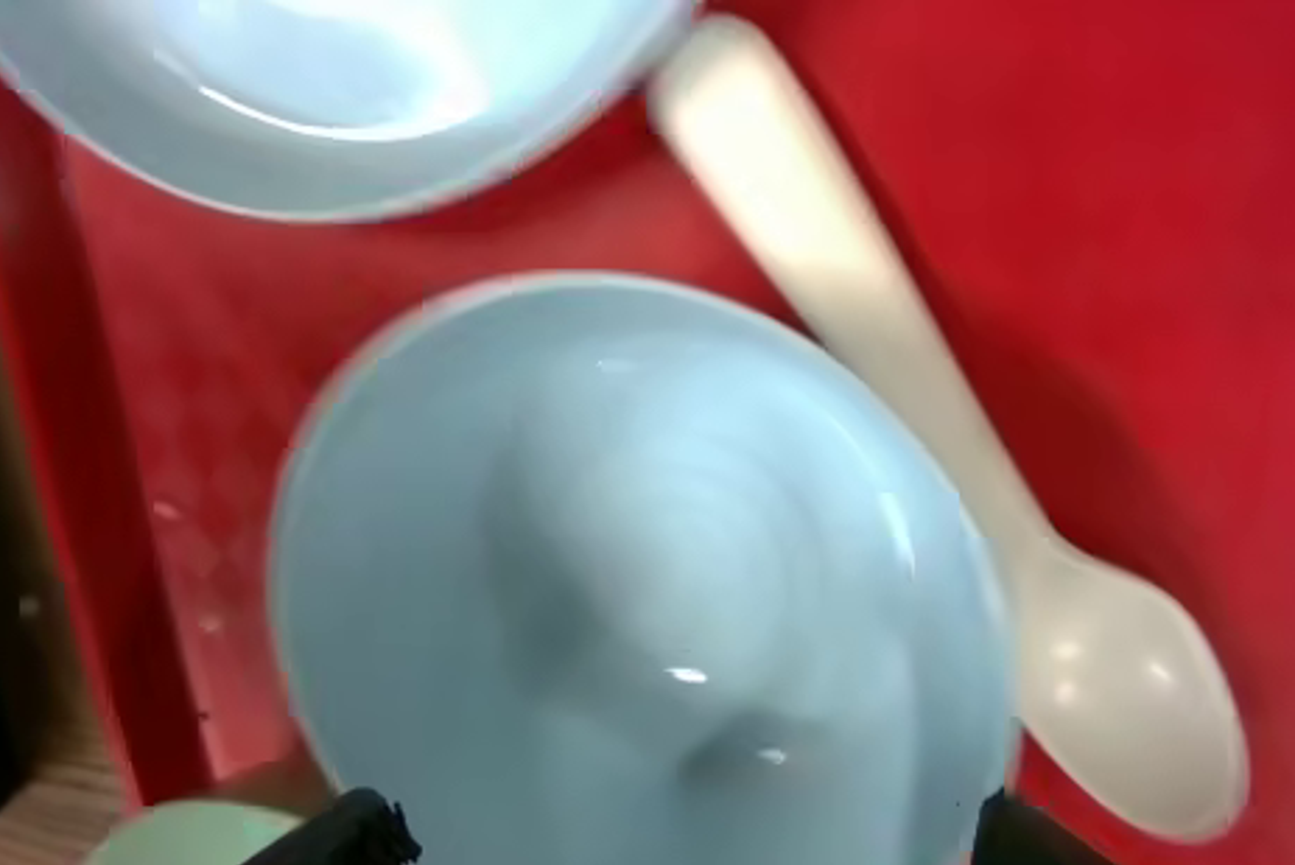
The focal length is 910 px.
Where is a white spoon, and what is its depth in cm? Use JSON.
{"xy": [1128, 712], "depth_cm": 15.4}
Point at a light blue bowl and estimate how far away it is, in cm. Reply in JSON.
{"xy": [639, 597], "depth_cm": 17.0}
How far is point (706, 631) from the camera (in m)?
0.17
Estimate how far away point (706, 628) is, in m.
0.17
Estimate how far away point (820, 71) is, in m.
0.15
